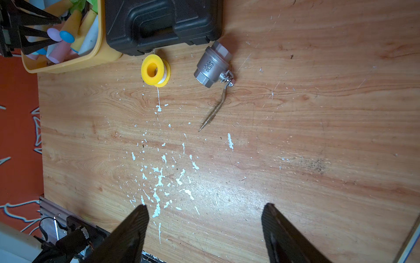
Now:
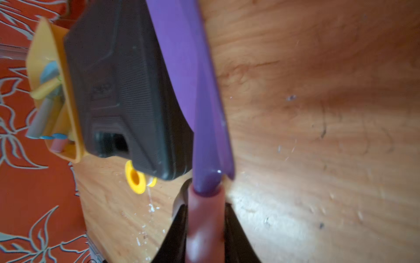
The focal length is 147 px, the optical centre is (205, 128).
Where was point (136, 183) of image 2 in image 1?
[153, 75]
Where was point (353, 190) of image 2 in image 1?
[306, 28]
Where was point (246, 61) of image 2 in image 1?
out of view
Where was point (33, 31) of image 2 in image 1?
out of view
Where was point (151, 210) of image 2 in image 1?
[158, 110]
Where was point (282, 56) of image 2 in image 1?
out of view
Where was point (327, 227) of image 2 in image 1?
[294, 55]
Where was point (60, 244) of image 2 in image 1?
[4, 206]
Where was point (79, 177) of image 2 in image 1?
[49, 123]
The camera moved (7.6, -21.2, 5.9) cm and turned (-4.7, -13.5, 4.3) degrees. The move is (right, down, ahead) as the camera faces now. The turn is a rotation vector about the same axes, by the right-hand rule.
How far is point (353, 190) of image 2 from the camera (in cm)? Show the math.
Match in image 1: (306, 28)
Lens distortion: small, but non-square pixels can throw off triangulation
Depth by eye ≈ 10.9 cm
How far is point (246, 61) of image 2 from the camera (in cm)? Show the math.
Match in image 1: out of view, so can't triangulate
Depth by eye ≈ 13.8 cm
